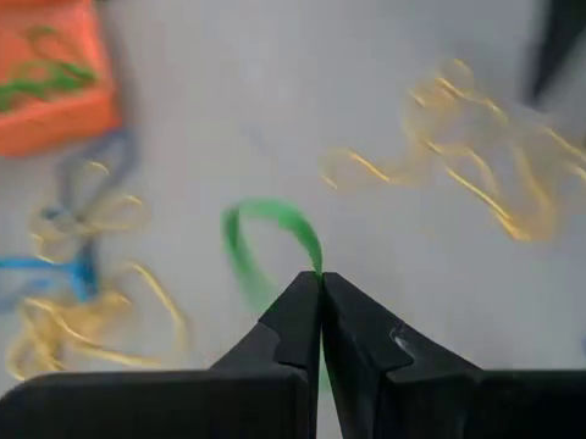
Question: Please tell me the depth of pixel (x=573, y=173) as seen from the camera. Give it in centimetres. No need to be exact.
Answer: ~31 cm.

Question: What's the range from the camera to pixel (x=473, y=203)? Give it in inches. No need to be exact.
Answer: ~12 in.

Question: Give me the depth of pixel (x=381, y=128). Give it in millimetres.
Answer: ~314 mm.

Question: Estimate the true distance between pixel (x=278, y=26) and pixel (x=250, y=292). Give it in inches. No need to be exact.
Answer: ~9 in.

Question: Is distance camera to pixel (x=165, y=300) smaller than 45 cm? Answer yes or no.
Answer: Yes.

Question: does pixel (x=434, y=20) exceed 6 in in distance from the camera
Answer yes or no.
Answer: Yes.

